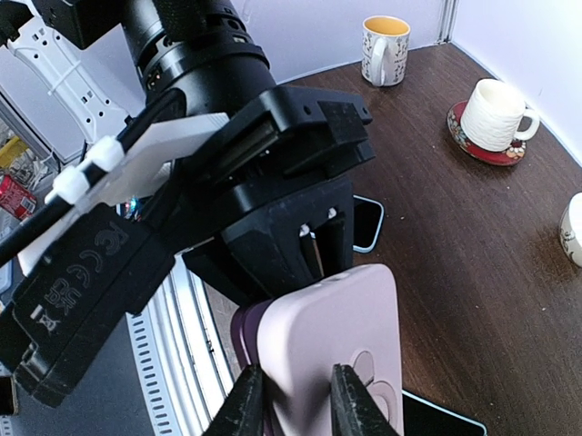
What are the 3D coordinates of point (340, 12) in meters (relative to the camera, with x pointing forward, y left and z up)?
(0.542, -0.094, 0.423)

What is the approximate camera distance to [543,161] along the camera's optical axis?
0.435 m

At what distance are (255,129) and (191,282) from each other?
1.168 ft

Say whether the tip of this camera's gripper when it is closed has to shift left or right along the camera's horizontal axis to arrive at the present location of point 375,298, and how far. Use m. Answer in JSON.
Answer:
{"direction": "right", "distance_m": 0.030}

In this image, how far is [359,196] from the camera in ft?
1.397

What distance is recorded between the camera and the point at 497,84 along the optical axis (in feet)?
1.336

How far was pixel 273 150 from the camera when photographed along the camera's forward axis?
0.101m

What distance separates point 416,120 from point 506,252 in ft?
0.902

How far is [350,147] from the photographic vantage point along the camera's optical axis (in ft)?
0.362

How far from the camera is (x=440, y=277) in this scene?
0.366 metres

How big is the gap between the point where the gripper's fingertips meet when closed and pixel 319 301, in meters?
0.029

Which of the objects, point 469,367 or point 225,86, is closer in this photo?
point 225,86

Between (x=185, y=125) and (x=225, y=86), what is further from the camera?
(x=225, y=86)

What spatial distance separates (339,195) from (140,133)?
85 mm

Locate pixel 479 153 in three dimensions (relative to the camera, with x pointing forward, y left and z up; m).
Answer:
(0.440, -0.303, 0.101)

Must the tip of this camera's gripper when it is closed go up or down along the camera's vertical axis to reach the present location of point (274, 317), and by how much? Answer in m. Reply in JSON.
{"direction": "up", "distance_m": 0.025}

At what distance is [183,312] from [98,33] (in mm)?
348

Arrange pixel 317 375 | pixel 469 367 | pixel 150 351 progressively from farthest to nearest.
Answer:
pixel 150 351, pixel 469 367, pixel 317 375

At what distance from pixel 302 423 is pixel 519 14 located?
75.6 centimetres

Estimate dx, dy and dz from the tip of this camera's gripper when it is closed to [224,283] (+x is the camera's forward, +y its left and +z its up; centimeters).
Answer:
(2.9, 3.1, 2.7)

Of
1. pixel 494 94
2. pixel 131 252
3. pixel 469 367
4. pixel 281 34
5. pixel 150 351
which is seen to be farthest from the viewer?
pixel 281 34

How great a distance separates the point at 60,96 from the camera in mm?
271

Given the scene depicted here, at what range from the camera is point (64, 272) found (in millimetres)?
53

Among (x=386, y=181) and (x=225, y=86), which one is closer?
(x=225, y=86)

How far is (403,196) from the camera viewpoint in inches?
16.91

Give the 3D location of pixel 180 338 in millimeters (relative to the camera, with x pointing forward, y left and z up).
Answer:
(363, 150, -160)

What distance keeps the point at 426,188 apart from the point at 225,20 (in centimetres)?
39.4
